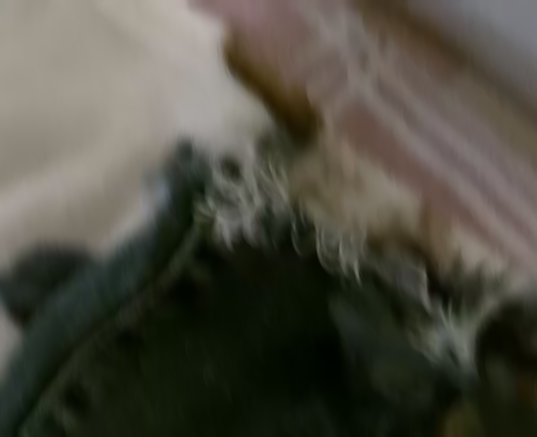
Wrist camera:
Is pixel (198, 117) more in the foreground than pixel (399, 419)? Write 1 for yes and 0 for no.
0
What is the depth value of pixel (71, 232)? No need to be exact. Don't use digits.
One hundred fifty-five millimetres
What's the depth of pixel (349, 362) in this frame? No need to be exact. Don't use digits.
One hundred twenty-one millimetres
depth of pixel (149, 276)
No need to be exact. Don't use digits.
One hundred thirty-four millimetres
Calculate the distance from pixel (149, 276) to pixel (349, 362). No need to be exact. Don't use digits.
Fifty-six millimetres
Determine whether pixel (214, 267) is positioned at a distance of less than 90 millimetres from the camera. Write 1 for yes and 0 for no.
0
